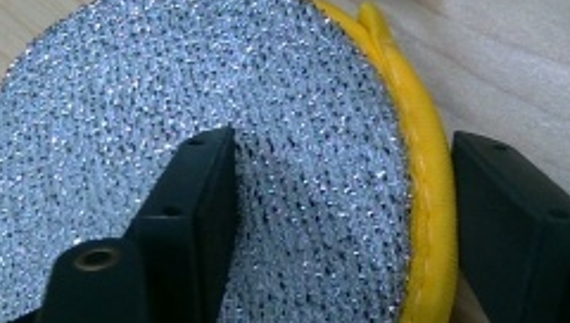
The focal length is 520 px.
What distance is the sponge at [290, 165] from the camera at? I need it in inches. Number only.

3.6

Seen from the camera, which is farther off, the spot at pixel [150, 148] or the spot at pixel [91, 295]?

spot at pixel [150, 148]

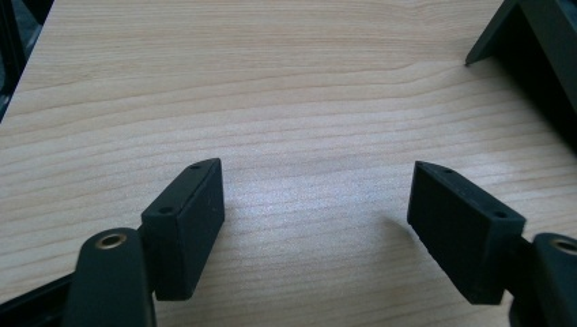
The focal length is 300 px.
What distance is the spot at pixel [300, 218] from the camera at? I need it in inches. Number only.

4.4

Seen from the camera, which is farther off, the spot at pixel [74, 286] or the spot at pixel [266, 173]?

spot at pixel [266, 173]

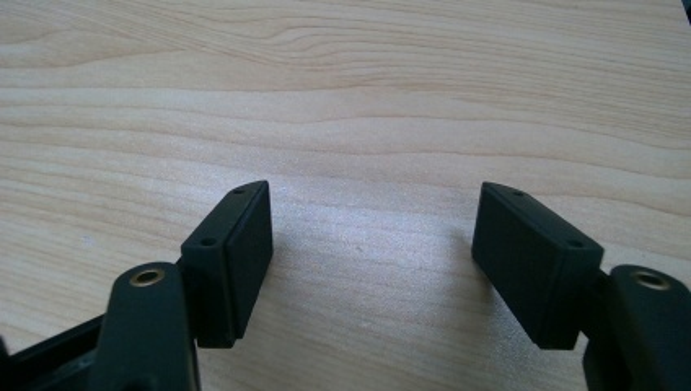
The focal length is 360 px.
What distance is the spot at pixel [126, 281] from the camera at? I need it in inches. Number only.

2.4

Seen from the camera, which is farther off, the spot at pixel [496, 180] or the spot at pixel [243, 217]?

spot at pixel [496, 180]

